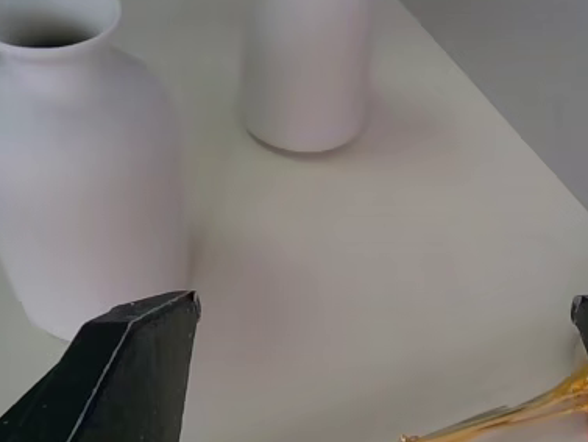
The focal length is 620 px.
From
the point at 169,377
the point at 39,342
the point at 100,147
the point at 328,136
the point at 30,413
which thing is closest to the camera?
the point at 30,413

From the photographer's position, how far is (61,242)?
230mm

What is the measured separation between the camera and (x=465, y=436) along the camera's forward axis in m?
0.26

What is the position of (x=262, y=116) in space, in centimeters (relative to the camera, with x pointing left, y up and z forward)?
(1.8, 6.1, 36.5)

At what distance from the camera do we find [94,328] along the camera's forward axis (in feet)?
0.25

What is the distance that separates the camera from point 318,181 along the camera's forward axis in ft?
1.20

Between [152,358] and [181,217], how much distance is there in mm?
189

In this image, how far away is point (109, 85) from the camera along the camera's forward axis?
0.20 metres

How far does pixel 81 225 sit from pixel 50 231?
1.3 centimetres

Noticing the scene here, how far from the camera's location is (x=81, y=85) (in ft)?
0.64

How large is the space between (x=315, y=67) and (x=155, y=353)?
274mm

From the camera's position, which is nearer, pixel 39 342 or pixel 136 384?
pixel 136 384

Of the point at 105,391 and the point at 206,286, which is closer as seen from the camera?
the point at 105,391

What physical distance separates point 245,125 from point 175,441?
302 millimetres

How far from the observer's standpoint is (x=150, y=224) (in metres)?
0.24

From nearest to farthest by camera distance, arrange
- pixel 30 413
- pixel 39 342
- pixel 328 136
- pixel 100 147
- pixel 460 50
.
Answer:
pixel 30 413, pixel 100 147, pixel 39 342, pixel 328 136, pixel 460 50

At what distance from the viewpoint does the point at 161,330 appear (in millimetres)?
86

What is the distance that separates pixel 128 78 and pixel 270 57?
0.472ft

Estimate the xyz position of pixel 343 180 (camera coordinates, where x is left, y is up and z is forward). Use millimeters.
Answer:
(-30, 24, 370)

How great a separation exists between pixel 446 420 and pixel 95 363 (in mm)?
229

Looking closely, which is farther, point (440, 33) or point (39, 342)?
point (440, 33)

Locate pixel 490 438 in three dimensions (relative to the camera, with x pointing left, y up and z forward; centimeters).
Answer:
(-8.7, -9.6, 26.3)

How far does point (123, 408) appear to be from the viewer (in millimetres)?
71
